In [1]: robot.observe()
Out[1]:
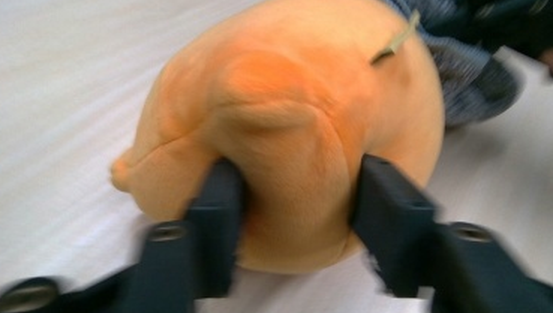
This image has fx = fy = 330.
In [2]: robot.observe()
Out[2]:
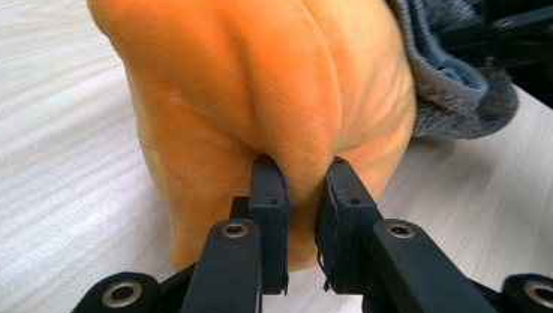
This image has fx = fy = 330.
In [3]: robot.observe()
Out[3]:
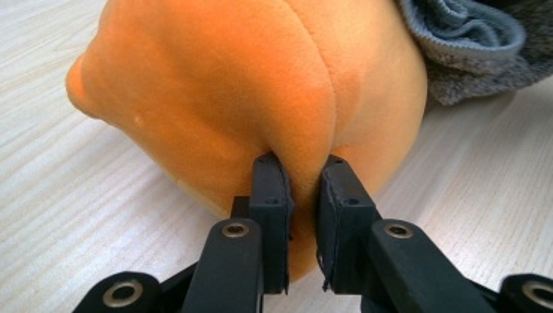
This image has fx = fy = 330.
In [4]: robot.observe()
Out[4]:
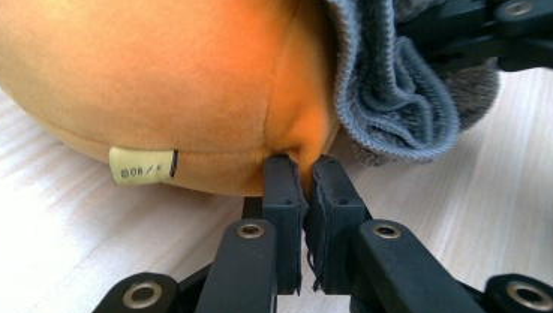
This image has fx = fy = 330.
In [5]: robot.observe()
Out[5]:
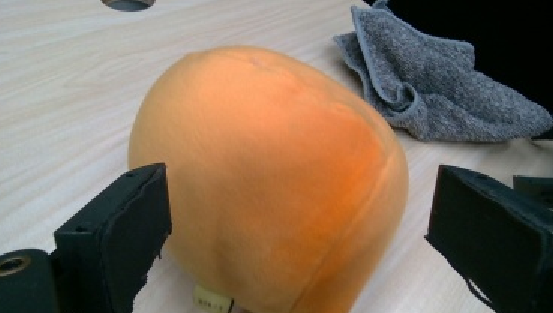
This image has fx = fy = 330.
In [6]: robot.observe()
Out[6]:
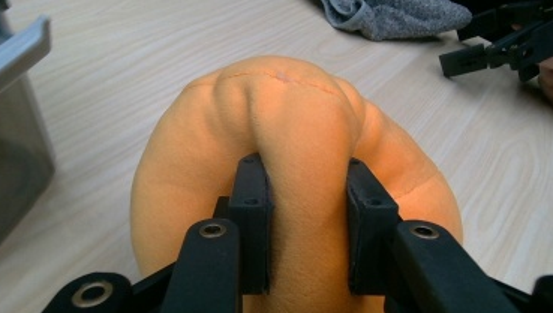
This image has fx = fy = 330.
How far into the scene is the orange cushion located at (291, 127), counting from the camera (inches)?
Roughly 3.6 inches.

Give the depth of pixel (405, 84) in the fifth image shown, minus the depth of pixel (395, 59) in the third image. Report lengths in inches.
6.8 inches.

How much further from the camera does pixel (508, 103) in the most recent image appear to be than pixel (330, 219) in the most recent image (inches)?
Roughly 9.8 inches.

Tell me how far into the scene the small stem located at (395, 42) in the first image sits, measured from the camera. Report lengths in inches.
Roughly 3.9 inches.

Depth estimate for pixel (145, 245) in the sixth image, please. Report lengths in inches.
Roughly 4.4 inches.

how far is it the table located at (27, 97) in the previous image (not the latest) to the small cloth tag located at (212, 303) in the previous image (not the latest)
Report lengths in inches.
Roughly 7.8 inches.

